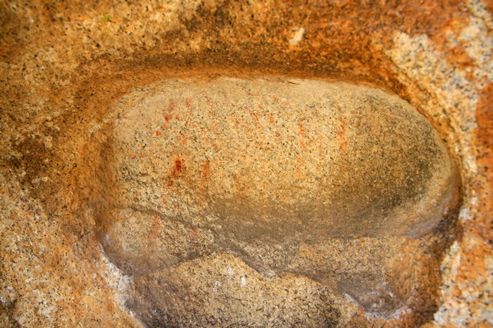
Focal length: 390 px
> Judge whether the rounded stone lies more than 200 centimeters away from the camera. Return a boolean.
false
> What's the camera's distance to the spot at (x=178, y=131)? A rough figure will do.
89 centimeters
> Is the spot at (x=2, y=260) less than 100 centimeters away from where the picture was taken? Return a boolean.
true
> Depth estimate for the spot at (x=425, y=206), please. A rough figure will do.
86 centimeters
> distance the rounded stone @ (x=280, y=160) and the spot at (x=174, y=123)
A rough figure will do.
25 centimeters
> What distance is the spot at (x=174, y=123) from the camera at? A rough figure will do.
89 centimeters
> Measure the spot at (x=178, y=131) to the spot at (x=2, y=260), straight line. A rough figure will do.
46 centimeters
